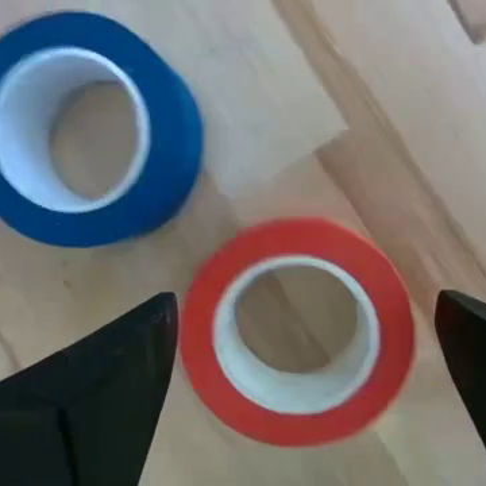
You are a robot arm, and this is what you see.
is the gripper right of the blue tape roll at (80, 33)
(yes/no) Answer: Yes
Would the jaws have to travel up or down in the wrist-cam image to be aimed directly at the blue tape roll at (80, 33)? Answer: Up
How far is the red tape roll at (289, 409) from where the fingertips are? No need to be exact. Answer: 24mm
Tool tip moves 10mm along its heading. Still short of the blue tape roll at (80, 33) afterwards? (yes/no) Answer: Yes
